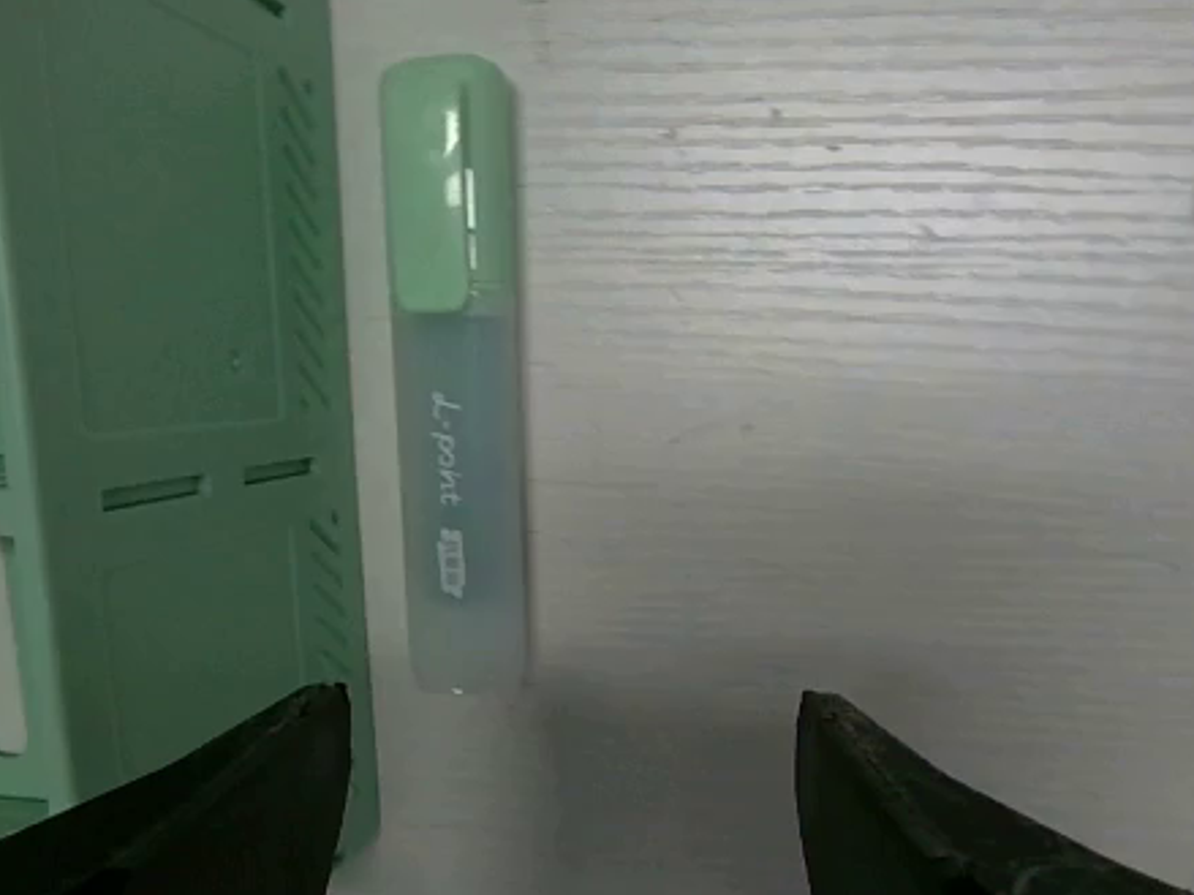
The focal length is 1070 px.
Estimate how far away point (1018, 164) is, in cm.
18.2
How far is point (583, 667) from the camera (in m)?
0.217
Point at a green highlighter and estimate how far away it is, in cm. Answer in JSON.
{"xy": [450, 368], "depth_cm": 19.5}
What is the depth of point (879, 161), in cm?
18.7
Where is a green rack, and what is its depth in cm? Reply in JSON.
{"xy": [134, 344], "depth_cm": 14.8}
